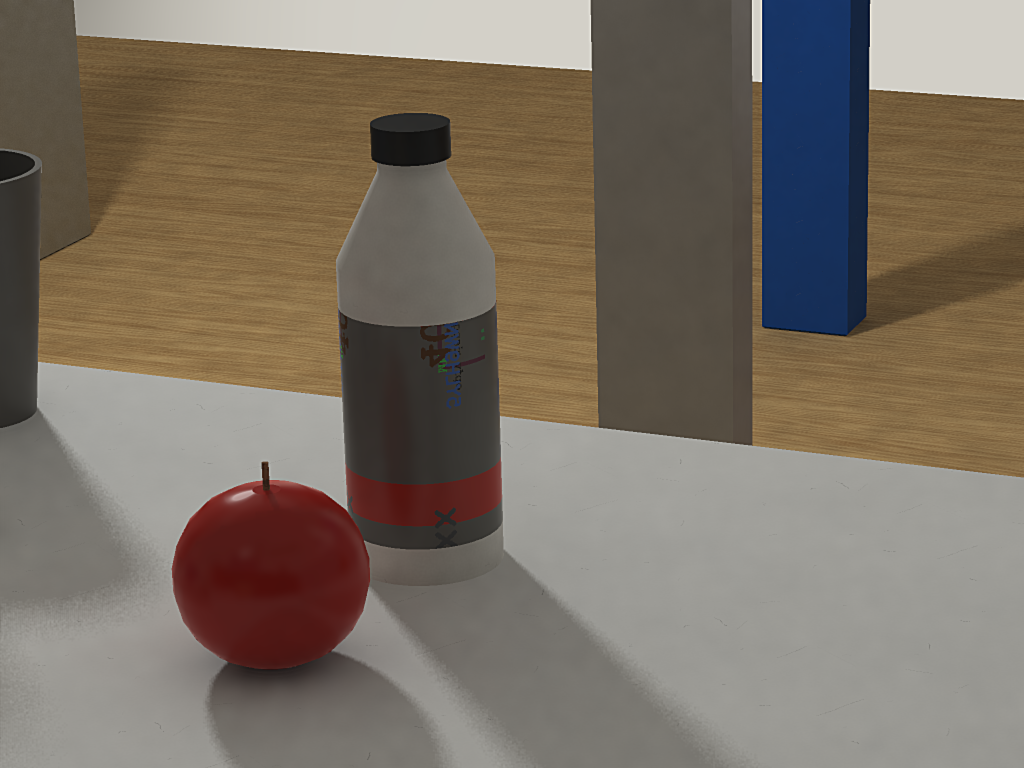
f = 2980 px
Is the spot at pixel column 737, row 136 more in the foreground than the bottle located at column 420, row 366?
no
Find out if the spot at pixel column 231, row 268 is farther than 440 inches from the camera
no
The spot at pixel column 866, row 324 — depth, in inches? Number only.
172.4
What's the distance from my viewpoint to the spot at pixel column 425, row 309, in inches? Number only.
43.3
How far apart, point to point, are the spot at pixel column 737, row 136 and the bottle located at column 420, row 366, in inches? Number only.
74.4
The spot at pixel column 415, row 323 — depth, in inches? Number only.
43.4
